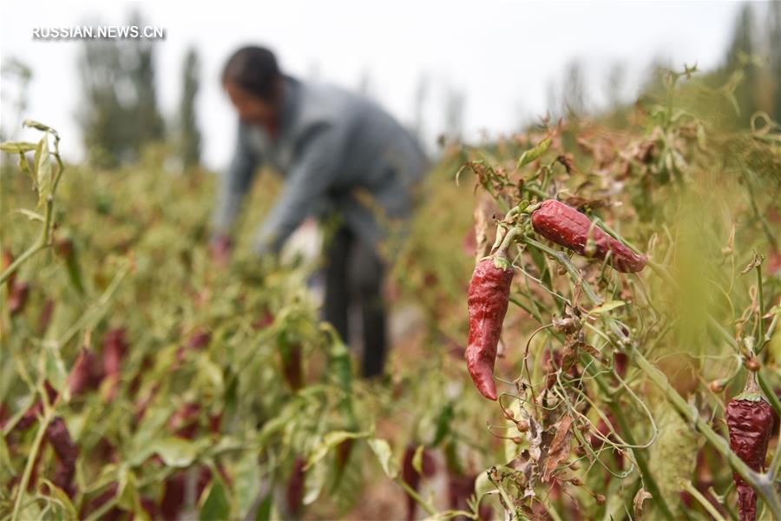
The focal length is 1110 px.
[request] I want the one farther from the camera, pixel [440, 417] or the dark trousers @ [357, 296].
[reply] the dark trousers @ [357, 296]
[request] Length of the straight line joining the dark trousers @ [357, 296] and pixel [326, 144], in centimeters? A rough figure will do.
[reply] 82 cm
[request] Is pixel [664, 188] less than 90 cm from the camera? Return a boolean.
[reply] false
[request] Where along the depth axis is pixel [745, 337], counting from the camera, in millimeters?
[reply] 1532 mm
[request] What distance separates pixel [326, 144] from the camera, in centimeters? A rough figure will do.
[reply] 339 cm
